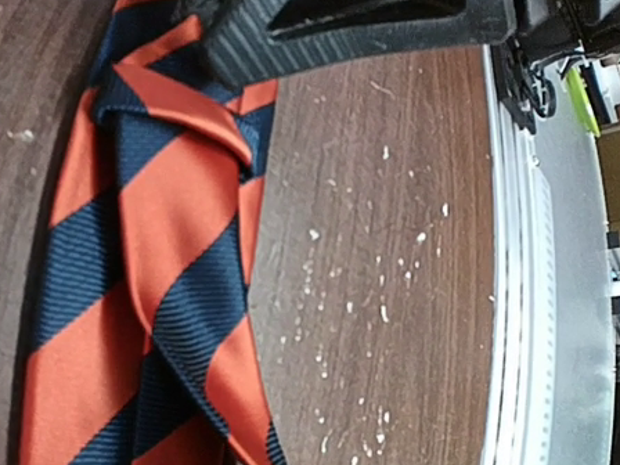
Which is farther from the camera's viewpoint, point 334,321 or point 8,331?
point 334,321

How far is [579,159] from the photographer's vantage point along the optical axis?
22.55 inches

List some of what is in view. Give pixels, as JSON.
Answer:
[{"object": "tie", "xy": [144, 278]}]

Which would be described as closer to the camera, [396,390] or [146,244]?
[146,244]

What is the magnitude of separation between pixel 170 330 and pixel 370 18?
88mm

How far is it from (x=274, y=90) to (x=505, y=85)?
0.854 ft

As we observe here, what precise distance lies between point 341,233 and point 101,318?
0.093 meters

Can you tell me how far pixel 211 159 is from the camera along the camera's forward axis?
0.116 metres

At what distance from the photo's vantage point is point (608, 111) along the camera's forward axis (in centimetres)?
109.2

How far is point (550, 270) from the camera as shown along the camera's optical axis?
0.358 metres

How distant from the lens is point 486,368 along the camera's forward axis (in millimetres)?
240

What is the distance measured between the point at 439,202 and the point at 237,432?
0.166 m

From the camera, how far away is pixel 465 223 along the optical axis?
0.246 meters

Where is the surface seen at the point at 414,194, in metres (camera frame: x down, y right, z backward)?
(-0.018, 0.048, -0.209)

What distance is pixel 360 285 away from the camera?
168mm

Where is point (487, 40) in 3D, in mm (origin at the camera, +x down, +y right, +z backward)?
(-51, 47, -110)

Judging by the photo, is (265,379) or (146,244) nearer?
(146,244)

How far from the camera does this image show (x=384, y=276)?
0.180 m
